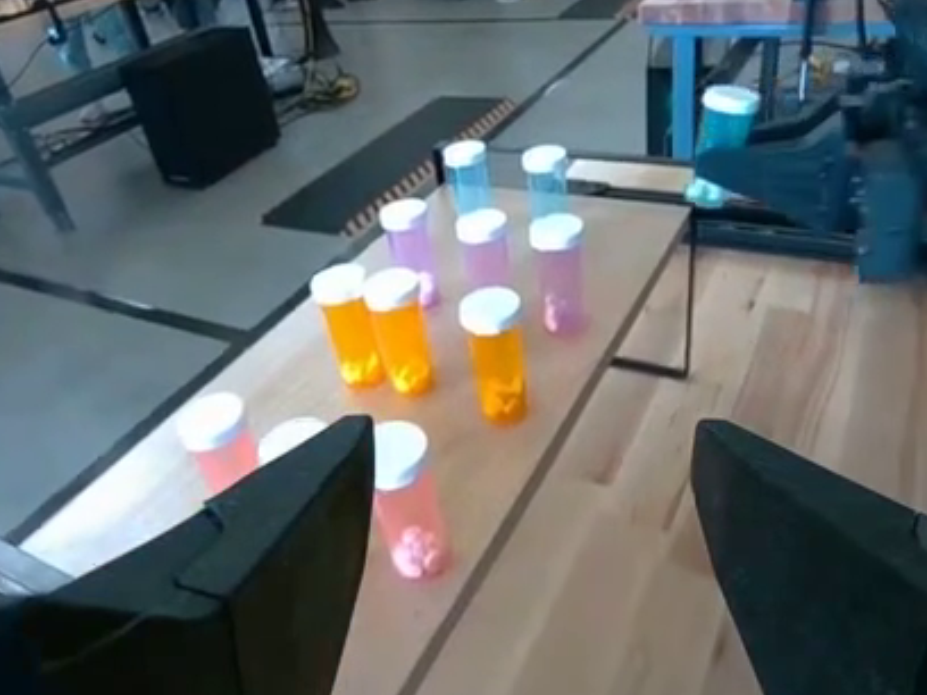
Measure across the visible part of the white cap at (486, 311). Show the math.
Physical size ≈ 2.6 cm
Opposite edges: (460, 311), (519, 311)
Apparent size = 519 - 460 = 59 px
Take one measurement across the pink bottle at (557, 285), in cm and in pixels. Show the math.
Physical size ≈ 6.5 cm
Opposite edges: (556, 214), (559, 334)
Apparent size = sqrt((559 - 556)^2 + (334 - 214)^2) = 120 px
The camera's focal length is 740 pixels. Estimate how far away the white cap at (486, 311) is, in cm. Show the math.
Depth = focal length * physical size / apparent size = 740 * 2.6 / 59 = 32.6 cm
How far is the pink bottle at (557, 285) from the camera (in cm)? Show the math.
Depth = focal length * physical size / apparent size = 740 * 6.5 / 120 = 40.1 cm
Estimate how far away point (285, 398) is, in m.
0.381
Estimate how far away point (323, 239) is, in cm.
266.9
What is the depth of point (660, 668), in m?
0.388
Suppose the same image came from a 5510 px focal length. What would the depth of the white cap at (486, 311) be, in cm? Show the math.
Depth = focal length * physical size / apparent size = 5510 * 2.6 / 59 = 242.8 cm
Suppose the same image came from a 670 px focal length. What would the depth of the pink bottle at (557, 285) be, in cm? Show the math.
Depth = focal length * physical size / apparent size = 670 * 6.5 / 120 = 36.3 cm
